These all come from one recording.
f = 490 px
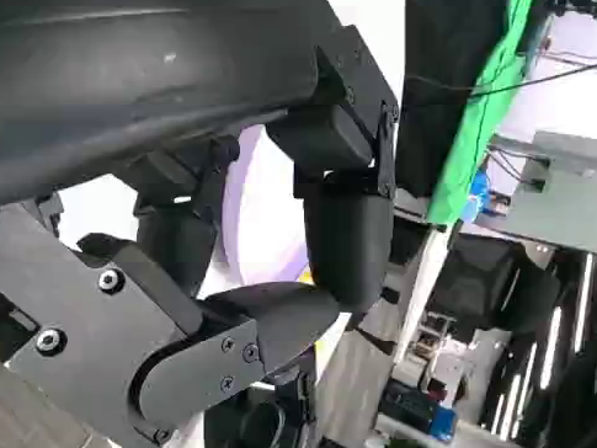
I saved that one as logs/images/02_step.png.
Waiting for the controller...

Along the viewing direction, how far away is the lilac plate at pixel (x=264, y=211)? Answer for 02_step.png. Roughly 0.40 metres.
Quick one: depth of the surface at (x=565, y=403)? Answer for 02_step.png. 5.02 metres or so.
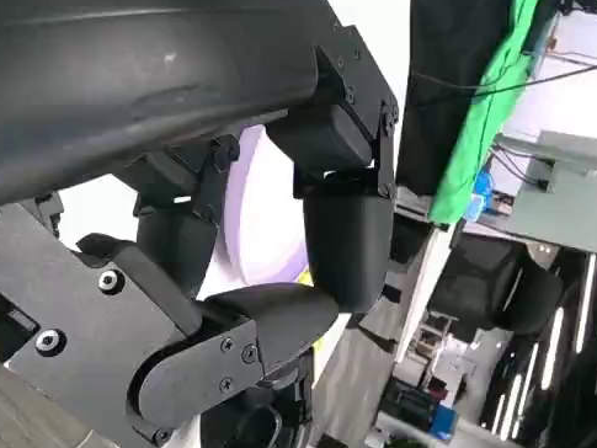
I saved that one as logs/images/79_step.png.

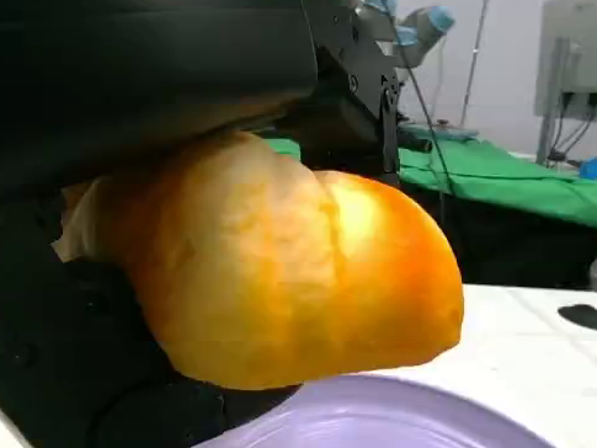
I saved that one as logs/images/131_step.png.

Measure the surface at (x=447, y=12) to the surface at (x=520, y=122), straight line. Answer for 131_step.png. It comes to 1.00 metres.
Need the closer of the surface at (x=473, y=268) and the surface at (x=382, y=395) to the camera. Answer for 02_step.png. The surface at (x=473, y=268) is closest.
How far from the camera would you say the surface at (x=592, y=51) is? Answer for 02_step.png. Roughly 1.94 metres from the viewpoint.
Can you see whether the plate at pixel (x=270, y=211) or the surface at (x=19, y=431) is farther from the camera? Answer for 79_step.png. The surface at (x=19, y=431) is farther.
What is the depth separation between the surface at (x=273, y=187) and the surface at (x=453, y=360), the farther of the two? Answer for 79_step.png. Approximately 5.33 metres.
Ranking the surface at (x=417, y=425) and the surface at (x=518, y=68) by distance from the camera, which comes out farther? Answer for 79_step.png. The surface at (x=417, y=425) is deeper.
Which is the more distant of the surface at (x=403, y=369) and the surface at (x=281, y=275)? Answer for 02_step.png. The surface at (x=403, y=369), by depth.
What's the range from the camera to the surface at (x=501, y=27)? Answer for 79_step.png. Estimated at 0.80 metres.
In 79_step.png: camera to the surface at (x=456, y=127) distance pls That's 0.95 metres.
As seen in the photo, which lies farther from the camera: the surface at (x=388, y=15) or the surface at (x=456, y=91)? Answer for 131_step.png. That would be the surface at (x=456, y=91).
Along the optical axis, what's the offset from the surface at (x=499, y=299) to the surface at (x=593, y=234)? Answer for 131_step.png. My estimate is 0.26 metres.
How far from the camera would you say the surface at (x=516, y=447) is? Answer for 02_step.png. Roughly 5.23 metres from the viewpoint.
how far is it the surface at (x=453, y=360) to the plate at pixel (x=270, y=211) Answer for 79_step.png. 5.88 metres or so.
